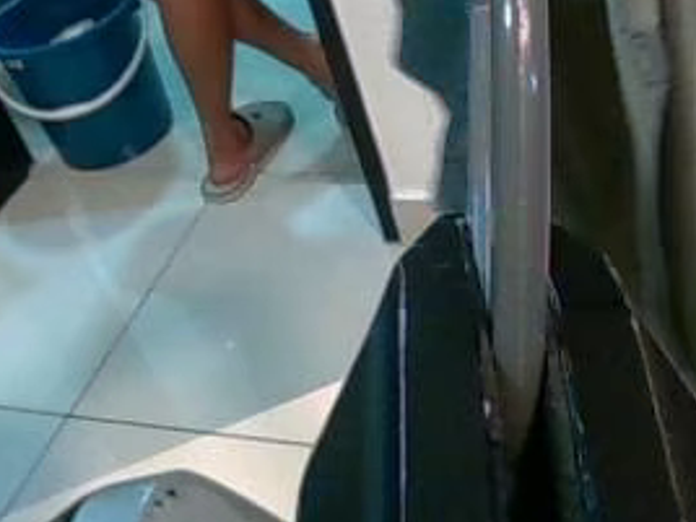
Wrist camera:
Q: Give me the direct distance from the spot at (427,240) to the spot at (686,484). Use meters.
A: 0.031 m
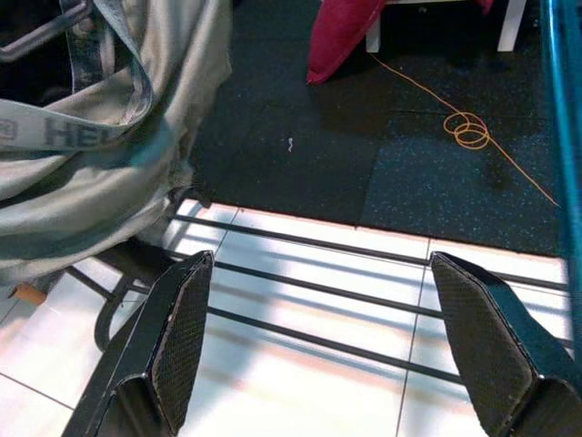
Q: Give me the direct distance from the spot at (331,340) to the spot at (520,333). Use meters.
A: 0.715 m
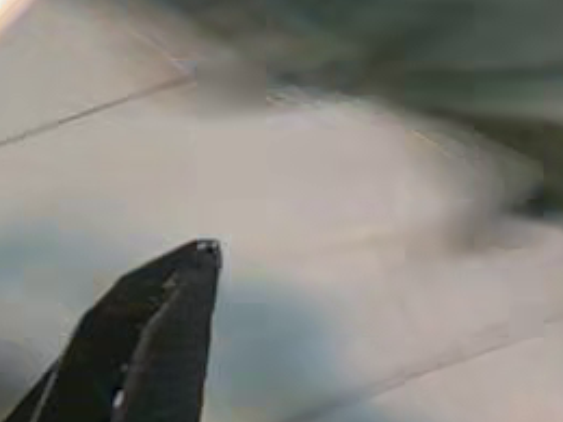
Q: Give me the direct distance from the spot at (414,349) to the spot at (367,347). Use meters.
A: 0.049 m
